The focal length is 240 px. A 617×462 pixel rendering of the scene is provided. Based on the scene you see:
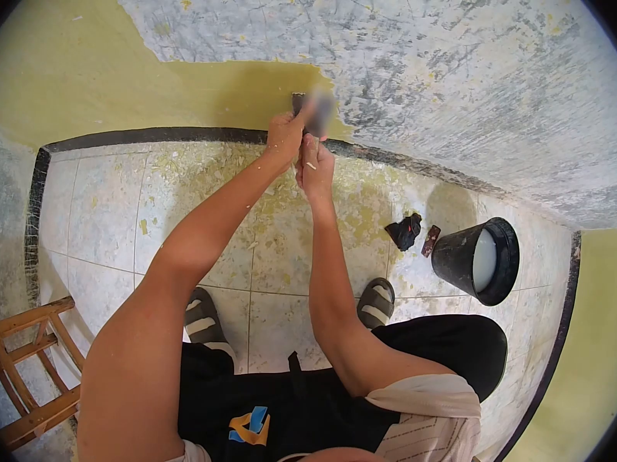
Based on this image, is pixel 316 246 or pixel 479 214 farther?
pixel 479 214

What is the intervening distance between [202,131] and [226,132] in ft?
0.23

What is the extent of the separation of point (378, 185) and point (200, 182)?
1.726ft

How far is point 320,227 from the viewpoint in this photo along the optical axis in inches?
17.59

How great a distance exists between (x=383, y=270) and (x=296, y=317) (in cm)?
29.0

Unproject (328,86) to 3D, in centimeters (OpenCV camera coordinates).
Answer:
(3.5, -24.9, 35.0)

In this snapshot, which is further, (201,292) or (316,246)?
(201,292)

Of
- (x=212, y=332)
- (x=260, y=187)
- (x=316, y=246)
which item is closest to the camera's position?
(x=260, y=187)

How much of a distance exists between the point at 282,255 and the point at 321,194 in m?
0.27

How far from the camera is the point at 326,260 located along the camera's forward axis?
440 mm

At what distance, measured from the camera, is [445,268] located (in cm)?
60.4

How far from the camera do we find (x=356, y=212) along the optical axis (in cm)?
67.4

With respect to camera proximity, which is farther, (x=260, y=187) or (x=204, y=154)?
(x=204, y=154)

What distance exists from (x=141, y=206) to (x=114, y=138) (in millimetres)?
269

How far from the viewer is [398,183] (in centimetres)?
69.2

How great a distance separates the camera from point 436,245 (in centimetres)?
68.4

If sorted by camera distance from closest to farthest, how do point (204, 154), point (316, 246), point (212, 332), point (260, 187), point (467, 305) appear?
point (260, 187) → point (316, 246) → point (212, 332) → point (204, 154) → point (467, 305)

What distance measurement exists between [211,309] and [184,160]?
1.460 ft

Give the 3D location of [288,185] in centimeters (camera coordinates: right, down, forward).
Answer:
(-5.5, -12.9, 65.3)

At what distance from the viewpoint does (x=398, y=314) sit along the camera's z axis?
67.9cm

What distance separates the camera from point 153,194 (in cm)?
60.9

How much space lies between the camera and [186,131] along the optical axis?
561 mm

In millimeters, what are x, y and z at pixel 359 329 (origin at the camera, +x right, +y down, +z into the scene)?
(80, 155, 345)
